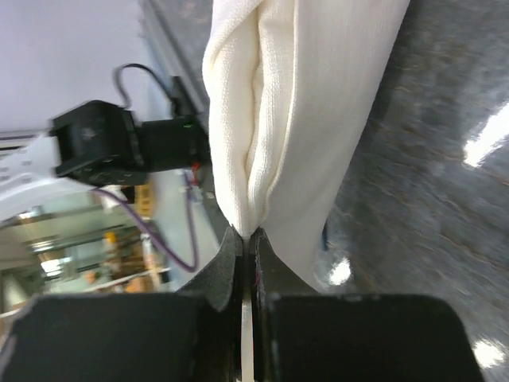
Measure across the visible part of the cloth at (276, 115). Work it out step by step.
Real span ≈ 7.3 cm
Opposite edges: (208, 92), (357, 142)
Span in the image = √((357 − 208)² + (142 − 92)²) = 157 px
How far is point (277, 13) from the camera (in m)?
0.115
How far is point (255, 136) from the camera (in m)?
0.127
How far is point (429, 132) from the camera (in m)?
0.136
